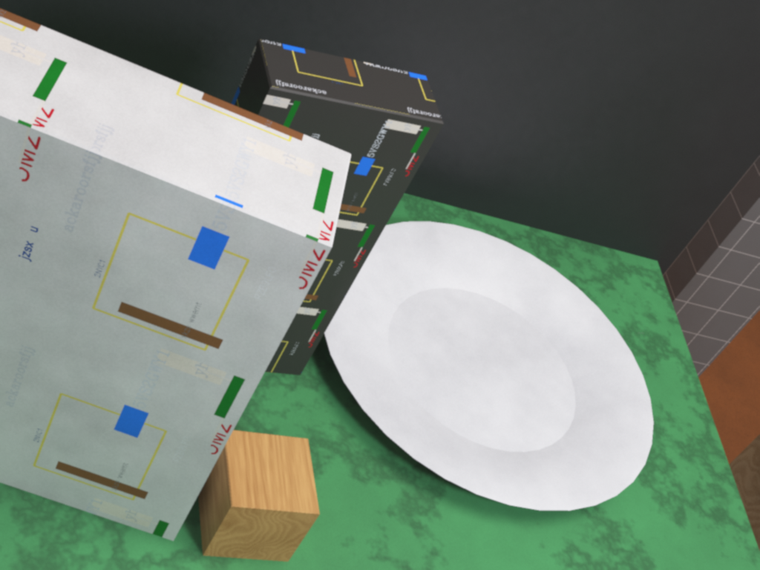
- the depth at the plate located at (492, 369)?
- 713 mm.
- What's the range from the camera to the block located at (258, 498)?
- 534 mm.
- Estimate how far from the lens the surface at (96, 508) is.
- 540 mm.
